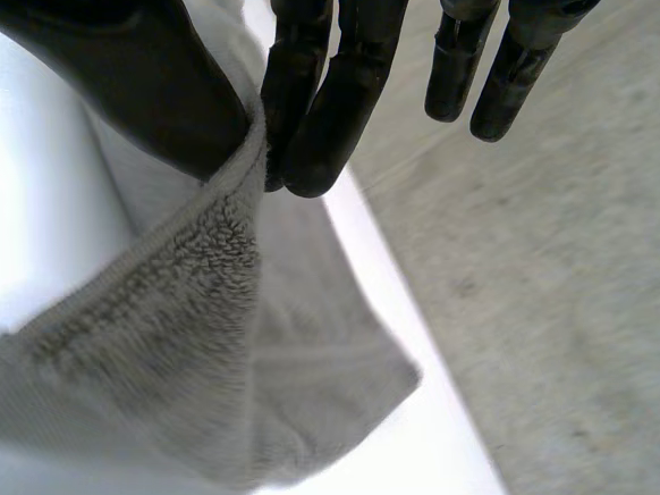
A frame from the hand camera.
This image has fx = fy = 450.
If you stretched a string from the surface at (x=652, y=319) straight to the surface at (x=549, y=201), how long would it be in inches? A rough figure will do. Write numbers in words. seven inches
which one is more distant the surface at (x=652, y=319) or the surface at (x=485, y=405) the surface at (x=485, y=405)
Is the surface at (x=456, y=405) less than 28 inches away from where the picture was taken? yes
Find the depth of the surface at (x=654, y=87). Give it in inches. A rough figure will do. Write numbers in words. twenty inches
Is the surface at (x=388, y=483) at less than 10 inches from the camera? no
Who's farther from the camera here, the surface at (x=549, y=201) or the surface at (x=454, y=472)? the surface at (x=549, y=201)
